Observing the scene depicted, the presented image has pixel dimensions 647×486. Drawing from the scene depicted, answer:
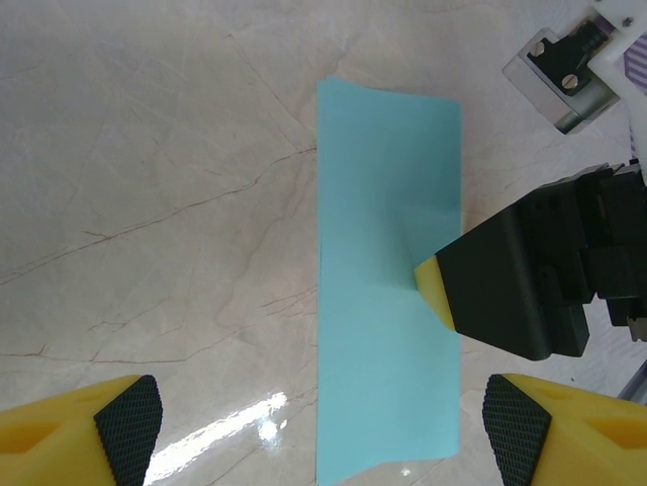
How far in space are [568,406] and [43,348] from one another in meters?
0.136

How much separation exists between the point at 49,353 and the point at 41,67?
8.7cm

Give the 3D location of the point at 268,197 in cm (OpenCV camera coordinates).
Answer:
(-2.1, -1.9, 16.7)

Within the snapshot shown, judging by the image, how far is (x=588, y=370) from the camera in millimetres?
379

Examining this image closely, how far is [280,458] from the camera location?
6.63 inches

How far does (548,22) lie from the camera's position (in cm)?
34.1

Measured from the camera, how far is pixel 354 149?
197 mm

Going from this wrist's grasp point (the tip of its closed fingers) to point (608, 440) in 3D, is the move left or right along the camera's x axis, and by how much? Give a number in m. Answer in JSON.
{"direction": "right", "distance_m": 0.044}

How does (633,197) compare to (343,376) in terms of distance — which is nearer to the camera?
(633,197)

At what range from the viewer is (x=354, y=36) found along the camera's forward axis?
0.651ft

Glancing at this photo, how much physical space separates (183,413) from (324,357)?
0.066 meters

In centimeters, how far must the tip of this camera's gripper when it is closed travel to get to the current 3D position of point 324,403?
9.8

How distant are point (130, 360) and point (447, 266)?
127 mm

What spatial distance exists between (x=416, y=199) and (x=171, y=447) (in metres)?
0.169

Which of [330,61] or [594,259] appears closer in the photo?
[594,259]

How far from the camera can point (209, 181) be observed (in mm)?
152

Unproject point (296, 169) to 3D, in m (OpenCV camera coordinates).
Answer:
(-0.009, -0.033, 0.176)

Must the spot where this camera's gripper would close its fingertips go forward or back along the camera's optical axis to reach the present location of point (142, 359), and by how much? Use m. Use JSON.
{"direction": "forward", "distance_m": 0.043}

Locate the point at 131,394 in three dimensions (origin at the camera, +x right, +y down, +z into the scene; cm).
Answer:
(-3.8, 3.1, 8.1)

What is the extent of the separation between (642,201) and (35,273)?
0.190m

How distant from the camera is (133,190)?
0.135 metres

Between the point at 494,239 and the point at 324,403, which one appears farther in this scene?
the point at 324,403

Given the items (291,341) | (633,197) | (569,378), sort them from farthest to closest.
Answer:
(569,378)
(291,341)
(633,197)

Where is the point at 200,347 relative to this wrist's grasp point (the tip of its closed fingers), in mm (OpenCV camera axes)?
(-45, 3, 55)

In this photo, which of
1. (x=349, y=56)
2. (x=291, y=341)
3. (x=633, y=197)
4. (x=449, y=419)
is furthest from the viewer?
(x=449, y=419)

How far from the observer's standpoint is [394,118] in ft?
0.708

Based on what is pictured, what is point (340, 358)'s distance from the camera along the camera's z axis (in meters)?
0.189
